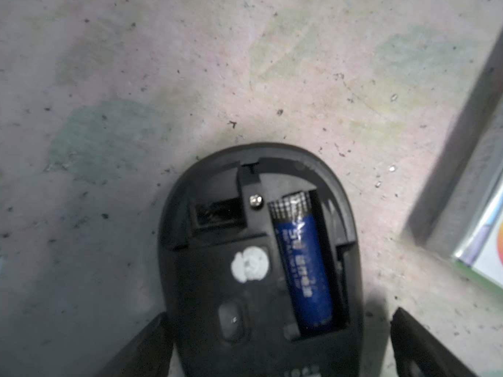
<question>How much should the hand move in the plane at right angles to the fingers to point right at the black mouse at (262, 244)? Report lengths in mm. Tell me briefly.</question>
<answer>Shift 6 mm left and 36 mm up.</answer>
